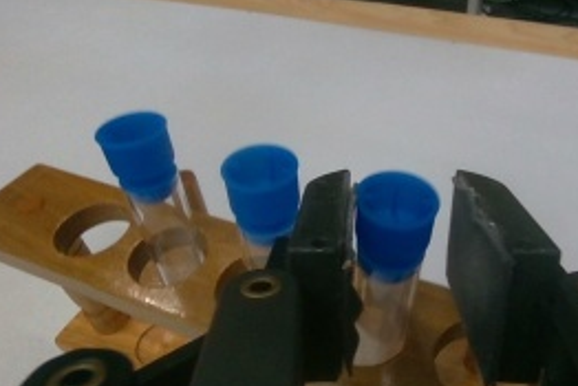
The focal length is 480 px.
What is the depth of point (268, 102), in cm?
34.7
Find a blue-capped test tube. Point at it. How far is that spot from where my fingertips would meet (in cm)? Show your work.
Where the fingertips would meet: pixel (392, 214), depth ≈ 11.2 cm
Blue-capped test tube: pixel (133, 137), depth ≈ 11.7 cm
Ahead = object depth − fingertip depth = 11.7 − 11.2 = 0.5 cm
Right of the fingertips ≈ -6.3 cm
Down from the fingertips ≈ -1.8 cm
Straight-line distance = √(ahead² + right² + down²) = √(0.5² + (-6.3)² + (-1.8)²) = 6.6 cm
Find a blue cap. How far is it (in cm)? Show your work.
Pixel: (395, 197)
Edges: (397, 173), (397, 281)
Span in the image = 281 − 173 = 108 px
Real span ≈ 2.0 cm
Depth = focal length × real span ÷ span in the image = 480 × 2.0 ÷ 108 = 8.9 cm
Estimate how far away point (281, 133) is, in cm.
31.8
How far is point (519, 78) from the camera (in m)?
0.35
